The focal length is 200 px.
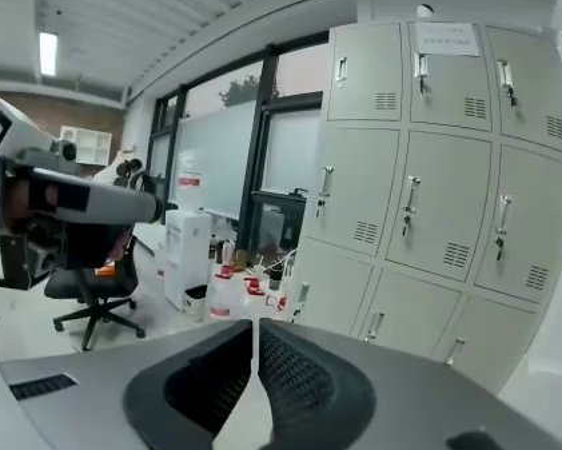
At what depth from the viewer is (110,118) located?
3.097 metres

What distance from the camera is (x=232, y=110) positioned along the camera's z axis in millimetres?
2032

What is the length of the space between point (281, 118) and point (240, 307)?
5.297 ft

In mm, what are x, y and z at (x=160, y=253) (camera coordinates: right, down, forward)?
(-1138, 275, 1714)

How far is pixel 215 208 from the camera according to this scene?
228.4cm

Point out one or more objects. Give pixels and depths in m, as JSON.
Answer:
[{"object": "locker doors", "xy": [437, 195], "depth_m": 0.542}]

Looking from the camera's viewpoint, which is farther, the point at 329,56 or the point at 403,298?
the point at 329,56

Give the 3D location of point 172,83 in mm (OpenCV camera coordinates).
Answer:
(-1647, -2251, 2507)

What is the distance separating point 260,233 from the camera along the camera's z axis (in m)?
1.971

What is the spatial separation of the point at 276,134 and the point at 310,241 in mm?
1329

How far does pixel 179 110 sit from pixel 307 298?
3.214 m

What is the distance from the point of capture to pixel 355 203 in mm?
684

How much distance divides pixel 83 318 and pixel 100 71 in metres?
4.110

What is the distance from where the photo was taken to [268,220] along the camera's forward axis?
1.905 meters

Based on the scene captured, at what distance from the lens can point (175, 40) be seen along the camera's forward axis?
6.046ft

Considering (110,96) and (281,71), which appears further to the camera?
(110,96)

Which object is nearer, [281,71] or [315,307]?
[315,307]

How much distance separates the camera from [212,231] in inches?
94.32
